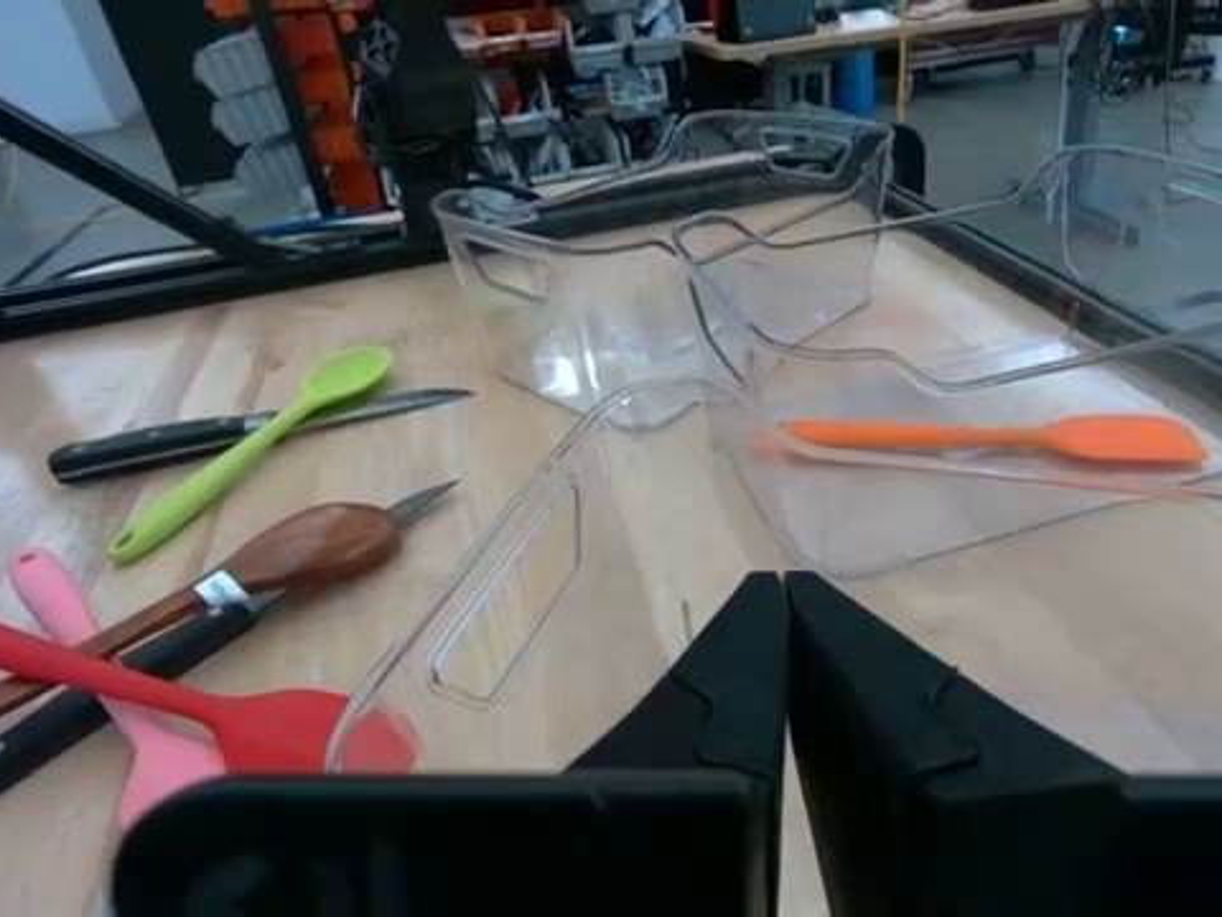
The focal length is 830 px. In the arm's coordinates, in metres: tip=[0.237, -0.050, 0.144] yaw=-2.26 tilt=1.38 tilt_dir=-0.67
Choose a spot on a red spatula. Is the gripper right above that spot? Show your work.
Red spatula: pixel (271, 727)
Spot straight below the gripper: below the image
Gap right in the image ≈ -0.173 m
Gap up in the image ≈ 0.108 m
Image right, in the arm's axes = (cos(yaw), sin(yaw)) = (cos(-2.26), sin(-2.26)) = (-0.636, -0.772)
Image up, in the arm's axes = (-sin(yaw), cos(yaw)) = (0.772, -0.636)
Move = gap right × image right + gap up × image up = -0.173 × (-0.636, -0.772) + 0.108 × (0.772, -0.636) = (0.193, 0.065) m
Goal = tip + move = (0.237, -0.050) + (0.193, 0.065) = (0.430, 0.015) m
Length of the move = √(0.193² + 0.065²) = 0.204 m
Lined up (within 0.02 m)? 0.204 ≥ 0.02, so no
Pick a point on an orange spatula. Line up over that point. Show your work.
Orange spatula: pixel (1095, 436)
Spot straight below the gripper: below the image
Gap right in the image ≈ 0.164 m
Gap up in the image ≈ 0.256 m
Image right, in the arm's axes = (cos(yaw), sin(yaw)) = (cos(-2.26), sin(-2.26)) = (-0.636, -0.772)
Image up, in the arm's axes = (-sin(yaw), cos(yaw)) = (0.772, -0.636)
Move = gap right × image right + gap up × image up = 0.164 × (-0.636, -0.772) + 0.256 × (0.772, -0.636) = (0.093, -0.289) m
Goal = tip + move = (0.237, -0.050) + (0.093, -0.289) = (0.330, -0.339) m
Length of the move = √(0.093² + (-0.289)²) = 0.304 m
Lined up before moving (within 0.02 m)? 0.304 ≥ 0.02, so no
